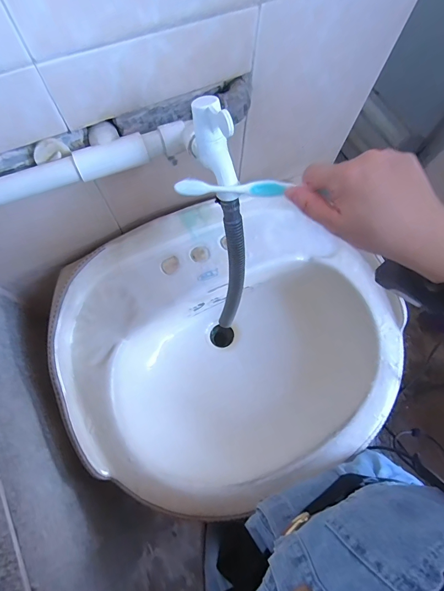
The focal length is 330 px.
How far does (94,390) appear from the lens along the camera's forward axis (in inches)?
19.01

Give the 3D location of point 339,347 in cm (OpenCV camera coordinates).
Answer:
(21.0, 9.3, 59.0)

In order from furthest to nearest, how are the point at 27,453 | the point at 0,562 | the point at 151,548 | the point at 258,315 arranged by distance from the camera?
1. the point at 151,548
2. the point at 258,315
3. the point at 27,453
4. the point at 0,562

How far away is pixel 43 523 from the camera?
0.383 metres

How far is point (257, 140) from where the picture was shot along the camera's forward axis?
0.460m

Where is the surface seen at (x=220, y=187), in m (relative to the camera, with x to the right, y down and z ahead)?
(-0.002, -0.099, 0.302)

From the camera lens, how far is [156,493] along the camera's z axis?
456mm

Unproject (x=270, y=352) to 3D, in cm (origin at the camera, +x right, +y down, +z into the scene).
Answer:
(9.6, 11.2, 65.2)

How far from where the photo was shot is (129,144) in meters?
0.336

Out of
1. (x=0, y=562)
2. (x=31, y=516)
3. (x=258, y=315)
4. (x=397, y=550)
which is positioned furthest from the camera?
(x=258, y=315)

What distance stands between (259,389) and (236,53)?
540mm

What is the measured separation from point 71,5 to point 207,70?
0.133m

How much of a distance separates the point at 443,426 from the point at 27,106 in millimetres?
1523

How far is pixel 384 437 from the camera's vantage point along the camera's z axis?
1.954 ft

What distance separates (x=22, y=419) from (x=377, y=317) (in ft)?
1.774

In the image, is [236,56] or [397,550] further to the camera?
[236,56]

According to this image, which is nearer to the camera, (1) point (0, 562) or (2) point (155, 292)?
(1) point (0, 562)

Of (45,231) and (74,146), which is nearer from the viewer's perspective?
(74,146)

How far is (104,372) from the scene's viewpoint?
1.611 ft

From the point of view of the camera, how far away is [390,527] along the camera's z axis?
0.708ft

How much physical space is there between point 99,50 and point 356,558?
422mm

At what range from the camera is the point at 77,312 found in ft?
1.648

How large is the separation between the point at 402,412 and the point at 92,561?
45.93 inches
